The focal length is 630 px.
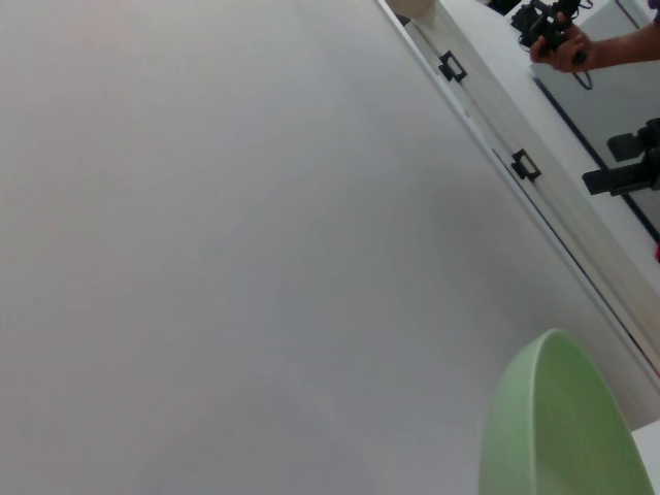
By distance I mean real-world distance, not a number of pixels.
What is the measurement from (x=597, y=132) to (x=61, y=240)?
10.946 ft

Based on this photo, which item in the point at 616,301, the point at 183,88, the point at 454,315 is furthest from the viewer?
the point at 616,301

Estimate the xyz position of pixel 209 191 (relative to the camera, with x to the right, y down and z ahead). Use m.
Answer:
(-0.129, -0.067, 0.715)

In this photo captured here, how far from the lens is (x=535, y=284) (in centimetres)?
135.8

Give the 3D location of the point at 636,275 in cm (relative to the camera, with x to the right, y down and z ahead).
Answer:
(114.1, 9.4, 231.1)

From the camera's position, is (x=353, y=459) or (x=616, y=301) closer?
(x=353, y=459)

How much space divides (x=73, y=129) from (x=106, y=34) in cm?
19.6

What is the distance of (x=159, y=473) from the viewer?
1.515 ft

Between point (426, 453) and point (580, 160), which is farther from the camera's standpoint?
point (580, 160)

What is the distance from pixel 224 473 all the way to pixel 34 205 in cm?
27.2

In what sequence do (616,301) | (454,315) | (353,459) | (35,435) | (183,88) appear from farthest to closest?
1. (616,301)
2. (454,315)
3. (183,88)
4. (353,459)
5. (35,435)

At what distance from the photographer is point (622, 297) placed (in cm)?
232.3

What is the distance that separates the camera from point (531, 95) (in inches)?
118.09

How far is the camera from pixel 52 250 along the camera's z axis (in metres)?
0.52

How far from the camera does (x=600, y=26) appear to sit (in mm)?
3274

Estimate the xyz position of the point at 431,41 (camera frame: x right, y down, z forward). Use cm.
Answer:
(47.3, -91.1, 276.2)

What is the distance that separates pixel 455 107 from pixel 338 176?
35.85 inches

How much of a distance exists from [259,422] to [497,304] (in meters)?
0.69

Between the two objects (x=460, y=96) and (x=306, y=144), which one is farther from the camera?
(x=460, y=96)

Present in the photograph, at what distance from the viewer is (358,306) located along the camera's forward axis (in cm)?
78.9

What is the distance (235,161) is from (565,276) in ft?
3.48

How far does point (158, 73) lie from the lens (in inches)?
30.98

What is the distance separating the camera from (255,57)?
3.348 feet
